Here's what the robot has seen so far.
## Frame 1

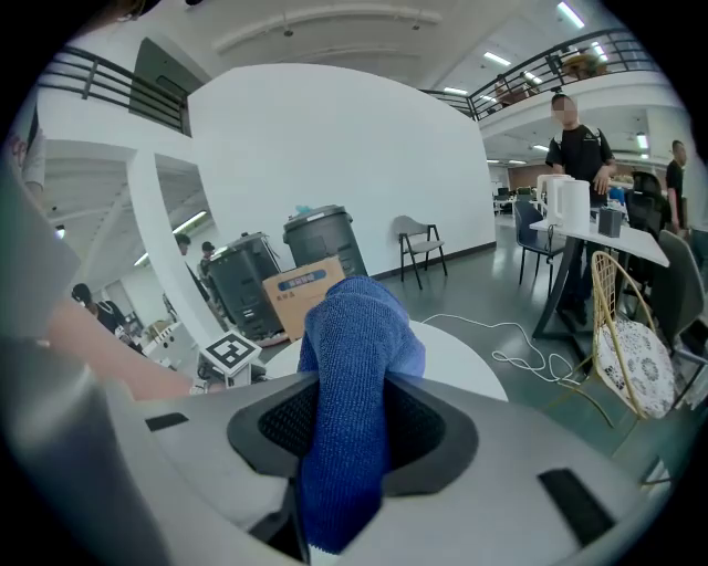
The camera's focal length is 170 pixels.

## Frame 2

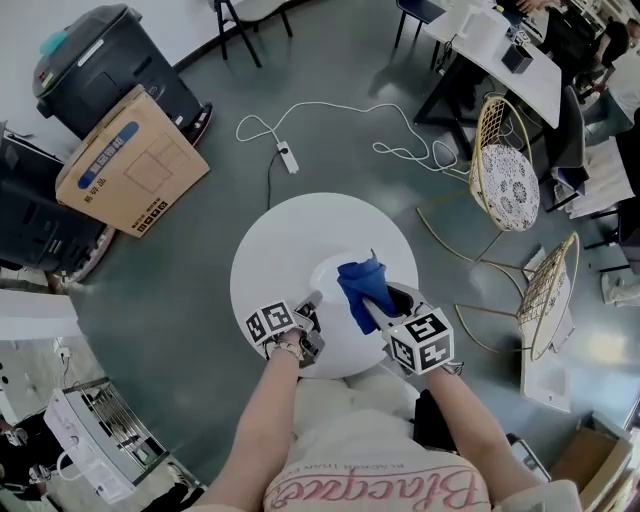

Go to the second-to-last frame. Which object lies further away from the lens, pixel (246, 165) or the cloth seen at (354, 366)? Pixel (246, 165)
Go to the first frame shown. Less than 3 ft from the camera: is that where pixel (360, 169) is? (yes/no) No
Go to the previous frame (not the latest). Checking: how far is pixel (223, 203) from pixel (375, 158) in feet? 6.4 ft
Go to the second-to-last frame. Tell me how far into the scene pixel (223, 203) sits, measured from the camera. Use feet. 5.3 ft
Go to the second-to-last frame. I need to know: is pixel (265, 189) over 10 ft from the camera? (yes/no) No
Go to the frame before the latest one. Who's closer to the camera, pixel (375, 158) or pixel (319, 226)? Pixel (319, 226)
